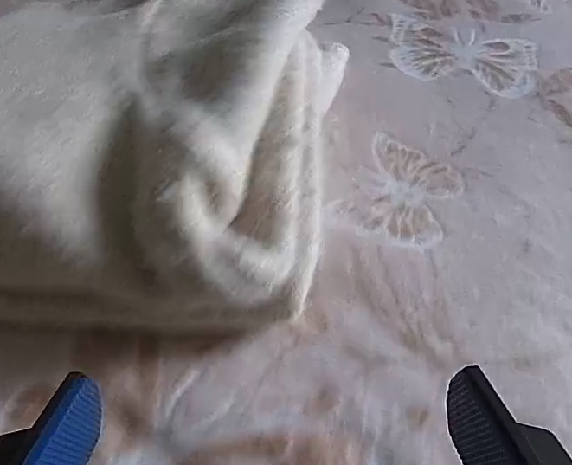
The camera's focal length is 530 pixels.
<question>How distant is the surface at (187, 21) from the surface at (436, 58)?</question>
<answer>17.1 cm</answer>
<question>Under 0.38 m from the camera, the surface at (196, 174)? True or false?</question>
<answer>true</answer>
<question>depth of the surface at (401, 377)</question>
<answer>20.7 cm</answer>
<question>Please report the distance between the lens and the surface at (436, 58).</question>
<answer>35.0 cm</answer>
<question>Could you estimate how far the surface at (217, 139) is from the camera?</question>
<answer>20.0 cm</answer>
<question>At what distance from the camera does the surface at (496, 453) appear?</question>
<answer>9.0 cm</answer>
